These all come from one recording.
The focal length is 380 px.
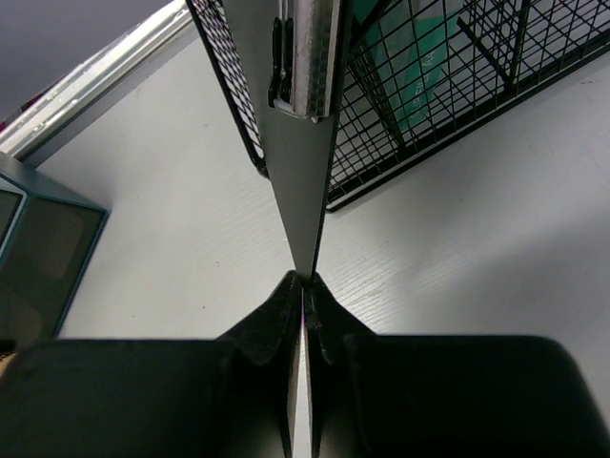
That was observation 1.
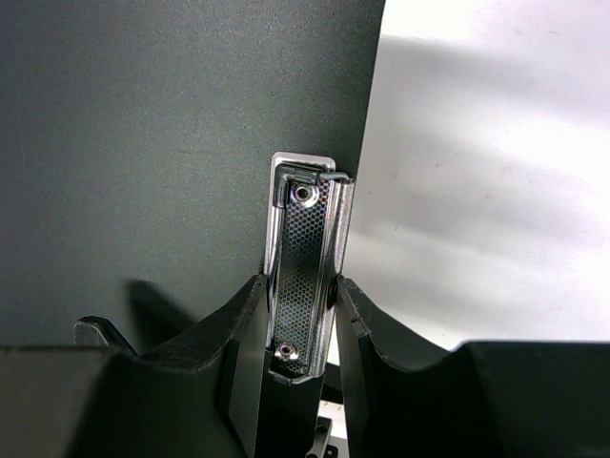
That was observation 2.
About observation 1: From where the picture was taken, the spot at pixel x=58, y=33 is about 39.3 centimeters away.
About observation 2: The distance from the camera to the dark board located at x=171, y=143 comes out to 13.2 centimeters.
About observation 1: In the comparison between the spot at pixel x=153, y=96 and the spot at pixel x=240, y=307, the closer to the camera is the spot at pixel x=240, y=307.
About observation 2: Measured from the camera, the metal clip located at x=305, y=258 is 13.8 centimeters away.
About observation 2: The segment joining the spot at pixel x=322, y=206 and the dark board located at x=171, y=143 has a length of 5.8 centimeters.
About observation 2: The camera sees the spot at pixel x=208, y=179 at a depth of 13.4 centimeters.
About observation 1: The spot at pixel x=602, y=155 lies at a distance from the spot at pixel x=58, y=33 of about 50.1 centimeters.
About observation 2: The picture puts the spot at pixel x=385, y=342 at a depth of 7.8 centimeters.
